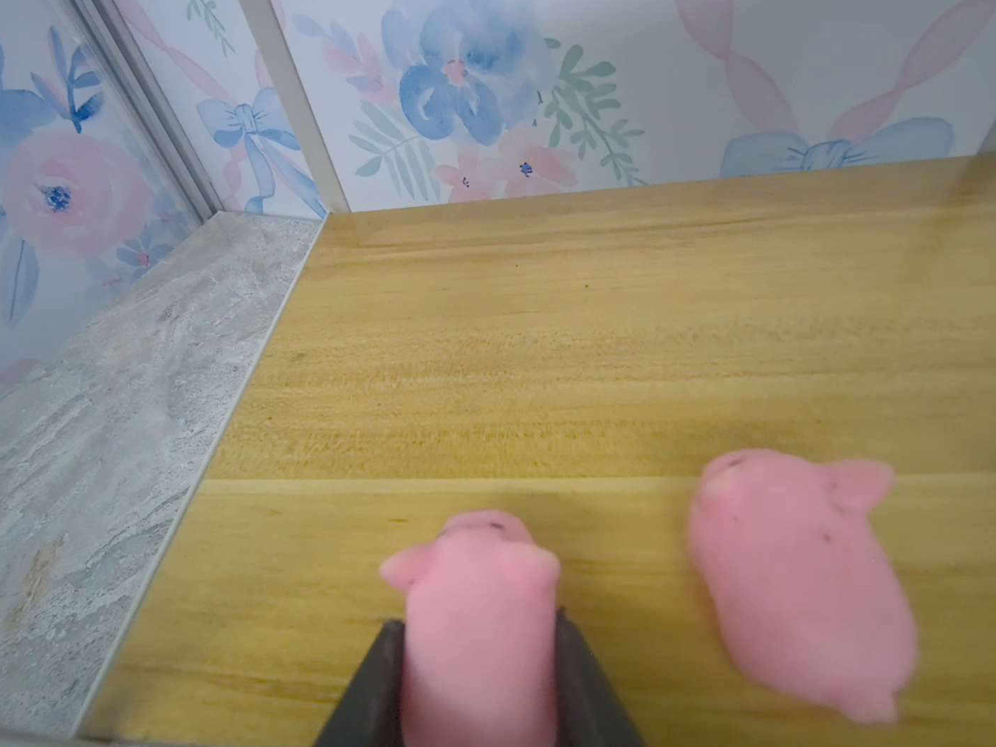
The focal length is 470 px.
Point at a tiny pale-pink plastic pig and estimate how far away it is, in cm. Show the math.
Pixel: (475, 580)
Endpoints: (404, 667), (553, 646)
Span in pixels = √((553 - 404)² + (667 - 646)²) = 150 px
True span ≈ 2.6 cm
Depth = focal length × true span / span in pixels = 470 × 2.6 / 150 = 8.1 cm
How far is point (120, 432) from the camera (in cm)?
38.9
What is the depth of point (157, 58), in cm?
52.2
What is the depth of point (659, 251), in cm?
17.9
